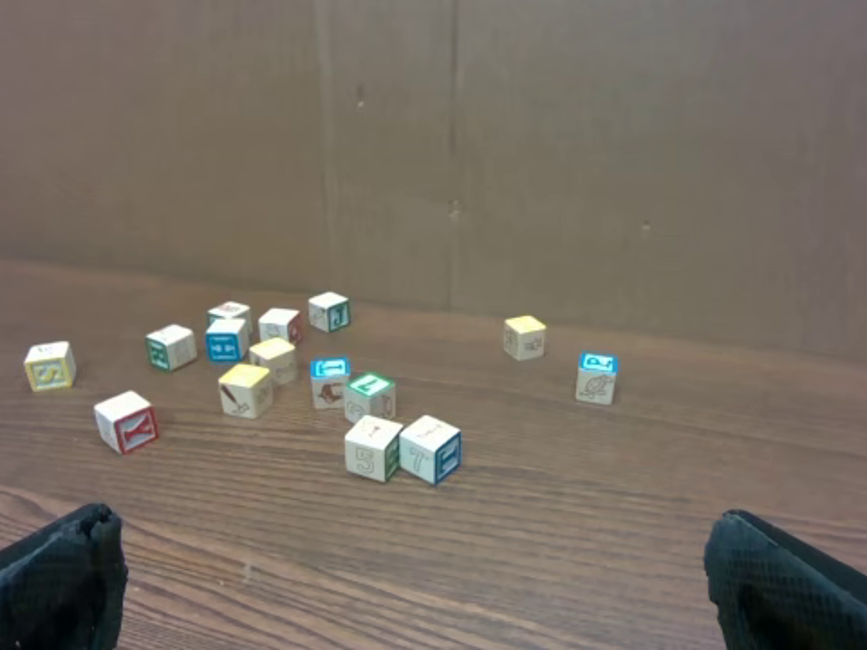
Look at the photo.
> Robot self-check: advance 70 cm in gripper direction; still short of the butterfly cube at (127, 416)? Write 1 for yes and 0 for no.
0
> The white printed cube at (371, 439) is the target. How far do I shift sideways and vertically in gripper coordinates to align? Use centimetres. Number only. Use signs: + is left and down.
[4.0, 16.3]
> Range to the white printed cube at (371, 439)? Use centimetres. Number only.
39.2
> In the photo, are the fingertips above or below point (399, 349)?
below
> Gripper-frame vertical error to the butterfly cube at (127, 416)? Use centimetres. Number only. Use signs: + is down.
16.2
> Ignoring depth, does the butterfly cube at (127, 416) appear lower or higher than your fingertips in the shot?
higher
